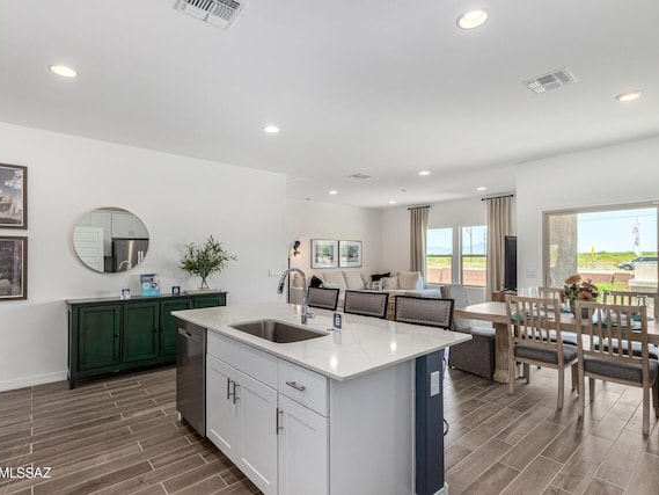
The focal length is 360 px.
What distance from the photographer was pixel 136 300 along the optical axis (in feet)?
13.1

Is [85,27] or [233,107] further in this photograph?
[233,107]

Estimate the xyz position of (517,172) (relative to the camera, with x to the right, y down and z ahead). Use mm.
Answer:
(2730, -1097, 5309)

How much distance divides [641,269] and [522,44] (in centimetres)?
363

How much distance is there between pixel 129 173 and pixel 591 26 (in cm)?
455

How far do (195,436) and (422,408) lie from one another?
1792 millimetres

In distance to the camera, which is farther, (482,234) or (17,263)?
(482,234)

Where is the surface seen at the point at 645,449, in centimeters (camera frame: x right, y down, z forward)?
(224, 143, 260)

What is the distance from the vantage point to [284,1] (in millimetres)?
1888

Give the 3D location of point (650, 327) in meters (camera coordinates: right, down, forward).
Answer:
(2.64, 0.66, 3.02)

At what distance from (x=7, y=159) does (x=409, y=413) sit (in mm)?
4434

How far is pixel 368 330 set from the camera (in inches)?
92.6

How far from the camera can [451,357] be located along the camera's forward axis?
4391mm

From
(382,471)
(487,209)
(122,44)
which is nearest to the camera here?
(382,471)

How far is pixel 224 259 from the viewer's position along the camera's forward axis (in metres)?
4.91

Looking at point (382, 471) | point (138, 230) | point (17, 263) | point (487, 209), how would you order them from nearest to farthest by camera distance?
point (382, 471), point (17, 263), point (138, 230), point (487, 209)

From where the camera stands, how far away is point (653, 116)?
3.49 metres

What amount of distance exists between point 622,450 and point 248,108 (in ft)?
12.9

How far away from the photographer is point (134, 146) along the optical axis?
4.34 metres

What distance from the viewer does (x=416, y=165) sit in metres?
5.27

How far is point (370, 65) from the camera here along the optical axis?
252 centimetres

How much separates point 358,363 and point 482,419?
2.03 meters

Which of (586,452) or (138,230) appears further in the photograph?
(138,230)
